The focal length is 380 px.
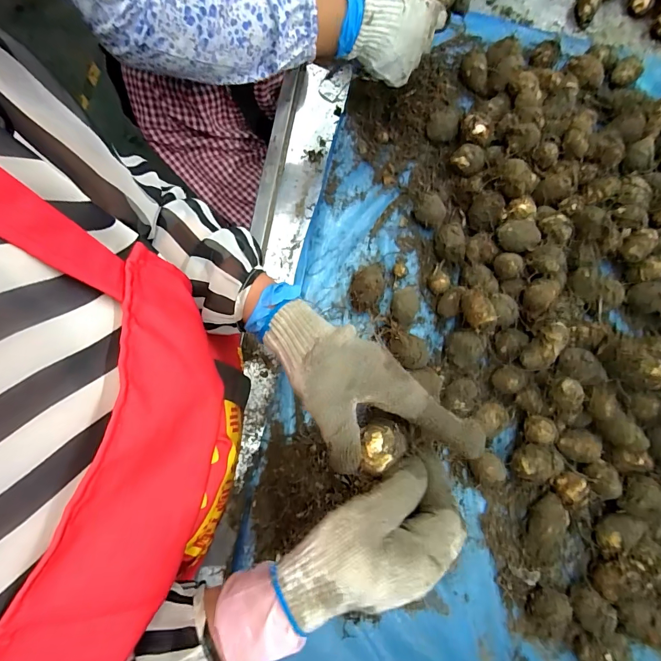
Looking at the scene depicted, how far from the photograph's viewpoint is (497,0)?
23.76 inches

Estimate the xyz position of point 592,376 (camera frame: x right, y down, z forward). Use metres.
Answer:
(0.297, 0.052, 0.446)

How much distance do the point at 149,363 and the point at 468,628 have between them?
47.3 centimetres

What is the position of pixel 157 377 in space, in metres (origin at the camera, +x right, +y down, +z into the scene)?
(-0.098, 0.026, 0.211)

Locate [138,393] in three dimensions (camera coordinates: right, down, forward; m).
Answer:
(-0.100, 0.033, 0.196)

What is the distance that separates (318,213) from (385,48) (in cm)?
19.5

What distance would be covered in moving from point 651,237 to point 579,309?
0.14 metres

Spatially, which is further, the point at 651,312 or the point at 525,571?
the point at 651,312

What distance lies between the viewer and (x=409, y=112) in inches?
20.98

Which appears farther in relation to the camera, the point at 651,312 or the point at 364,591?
the point at 651,312

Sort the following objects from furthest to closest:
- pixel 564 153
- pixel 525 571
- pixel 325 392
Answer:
pixel 564 153 → pixel 525 571 → pixel 325 392

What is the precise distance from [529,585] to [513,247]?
391mm

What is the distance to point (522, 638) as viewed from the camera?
0.45 metres

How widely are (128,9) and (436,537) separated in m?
0.48

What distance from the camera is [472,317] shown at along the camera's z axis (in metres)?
0.46

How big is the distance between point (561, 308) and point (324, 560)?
0.41m

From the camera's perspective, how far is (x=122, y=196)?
24.9cm

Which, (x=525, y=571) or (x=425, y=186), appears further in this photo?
(x=425, y=186)

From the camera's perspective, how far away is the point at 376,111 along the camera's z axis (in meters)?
0.54

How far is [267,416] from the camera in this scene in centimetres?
47.0

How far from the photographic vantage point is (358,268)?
0.51m

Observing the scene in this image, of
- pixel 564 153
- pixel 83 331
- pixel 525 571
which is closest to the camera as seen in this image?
pixel 83 331

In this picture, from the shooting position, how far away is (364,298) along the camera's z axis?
1.555ft
